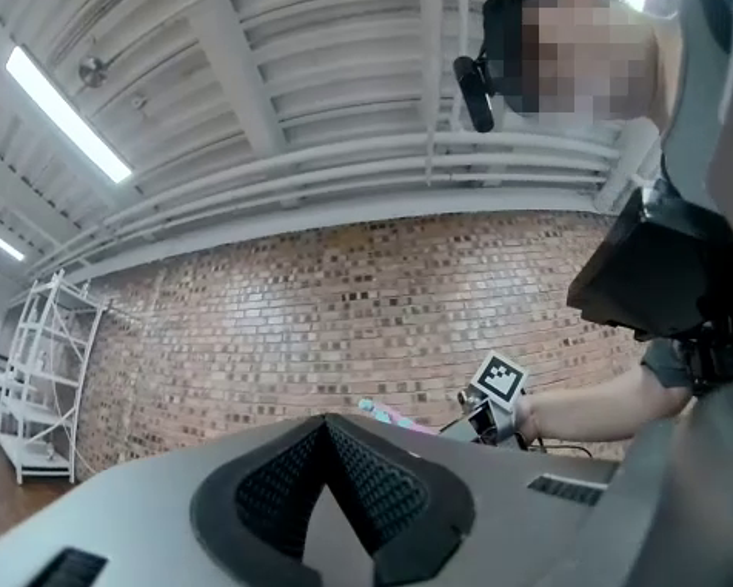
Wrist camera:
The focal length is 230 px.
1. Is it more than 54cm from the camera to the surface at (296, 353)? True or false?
true
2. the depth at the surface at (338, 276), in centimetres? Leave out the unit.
152.9
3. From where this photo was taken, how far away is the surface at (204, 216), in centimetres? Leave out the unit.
160.1
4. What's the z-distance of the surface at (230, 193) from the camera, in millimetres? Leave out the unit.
1473
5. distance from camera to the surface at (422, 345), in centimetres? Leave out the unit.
129.5
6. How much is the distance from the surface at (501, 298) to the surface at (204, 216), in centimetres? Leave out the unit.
229.6
